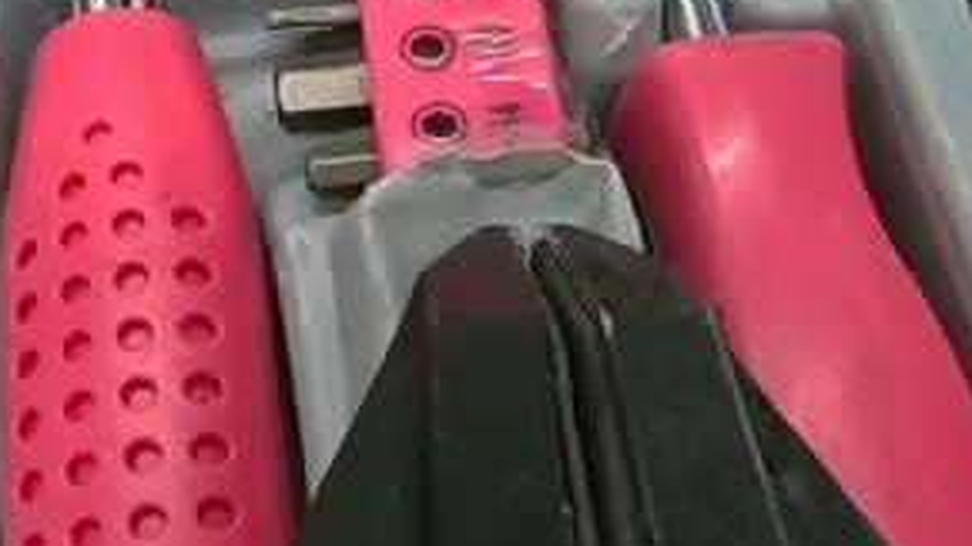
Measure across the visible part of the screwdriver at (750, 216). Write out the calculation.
True span: about 1.7 cm
Edges: (661, 250), (859, 177)
Span in pixels = sqrt((859 - 661)^2 + (250 - 177)^2) = 211 px
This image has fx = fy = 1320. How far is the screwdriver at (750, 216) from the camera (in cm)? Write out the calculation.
Distance from the camera = focal length * true span / span in pixels = 1320 * 1.7 / 211 = 10.6 cm
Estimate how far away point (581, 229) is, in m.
0.095
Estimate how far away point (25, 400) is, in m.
0.098
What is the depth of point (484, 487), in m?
0.065
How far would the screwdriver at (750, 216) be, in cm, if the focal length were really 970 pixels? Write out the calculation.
Distance from the camera = focal length * true span / span in pixels = 970 * 1.7 / 211 = 7.8 cm
